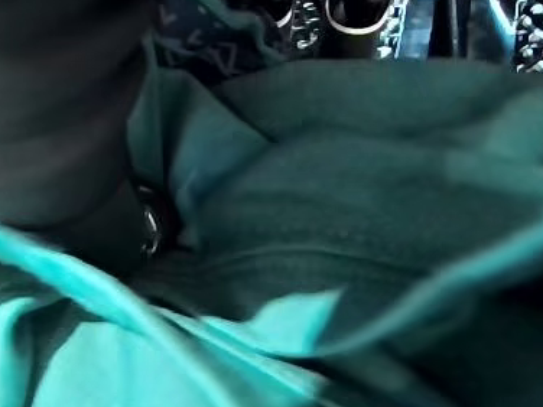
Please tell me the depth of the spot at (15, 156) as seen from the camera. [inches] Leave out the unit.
3.7
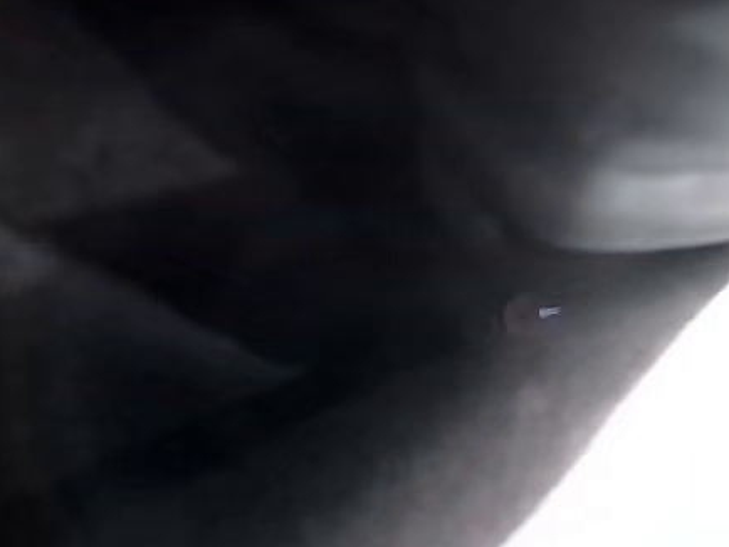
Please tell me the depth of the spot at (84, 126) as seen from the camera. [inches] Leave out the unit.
3.8
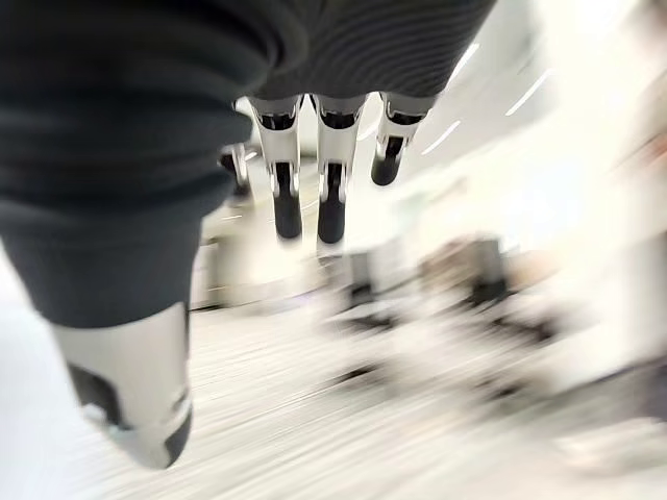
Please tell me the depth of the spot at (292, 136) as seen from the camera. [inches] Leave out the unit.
6.1
